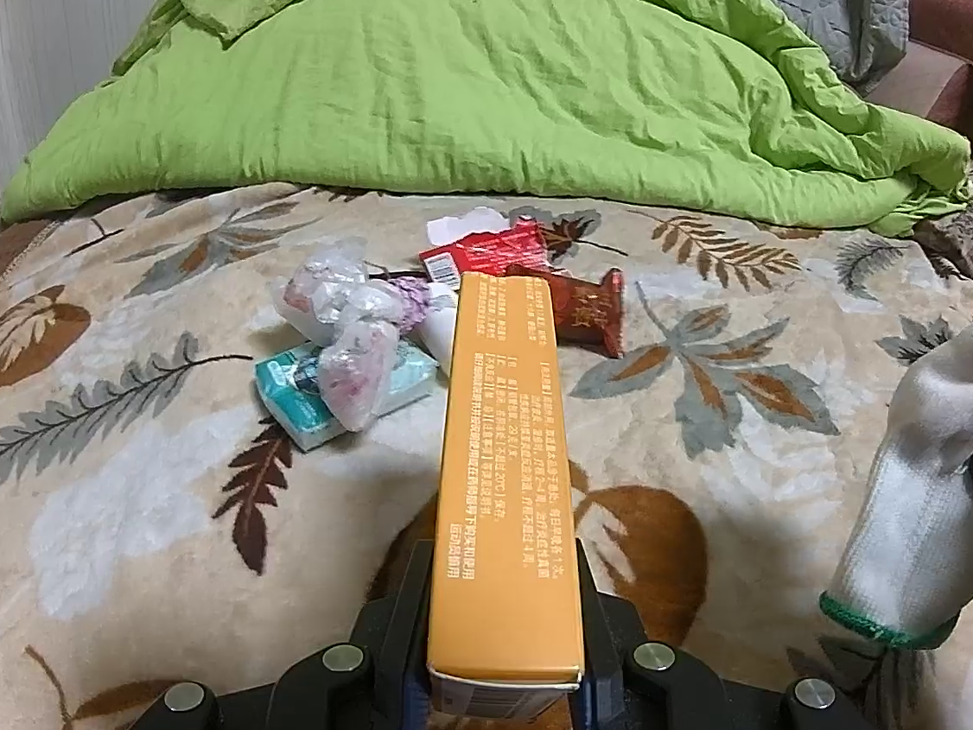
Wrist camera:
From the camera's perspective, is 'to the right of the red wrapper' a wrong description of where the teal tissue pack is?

yes

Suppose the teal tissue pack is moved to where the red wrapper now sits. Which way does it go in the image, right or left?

right

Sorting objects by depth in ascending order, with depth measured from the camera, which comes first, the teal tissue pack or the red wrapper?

the teal tissue pack

